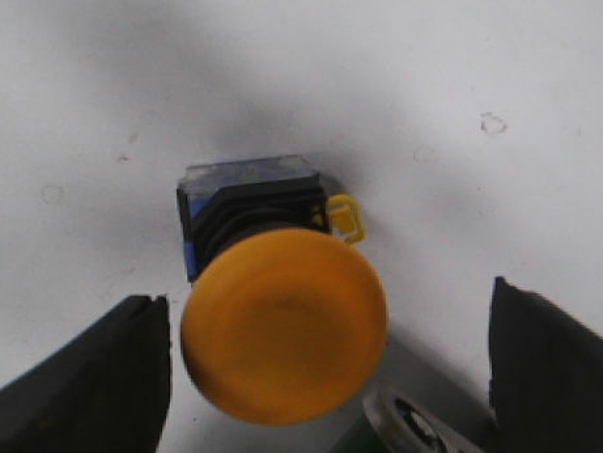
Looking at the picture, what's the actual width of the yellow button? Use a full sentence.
To grasp the yellow button, the gripper must open about 0.038 metres.
